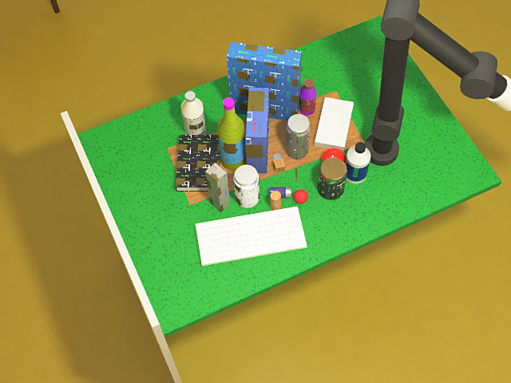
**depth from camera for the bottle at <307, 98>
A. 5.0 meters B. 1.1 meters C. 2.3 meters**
C

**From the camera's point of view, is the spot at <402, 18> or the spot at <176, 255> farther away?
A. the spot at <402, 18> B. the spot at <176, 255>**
B

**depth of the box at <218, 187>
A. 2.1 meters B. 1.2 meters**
A

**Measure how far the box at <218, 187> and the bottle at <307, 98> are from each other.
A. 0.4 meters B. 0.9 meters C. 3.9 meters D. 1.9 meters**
A

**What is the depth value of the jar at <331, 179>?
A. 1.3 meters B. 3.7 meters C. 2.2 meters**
C

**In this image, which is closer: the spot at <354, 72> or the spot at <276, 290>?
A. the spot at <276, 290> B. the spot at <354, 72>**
B

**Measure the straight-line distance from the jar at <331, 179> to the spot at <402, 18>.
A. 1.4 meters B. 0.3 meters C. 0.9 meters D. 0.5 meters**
D

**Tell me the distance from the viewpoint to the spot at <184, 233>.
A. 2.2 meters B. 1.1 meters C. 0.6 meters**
A

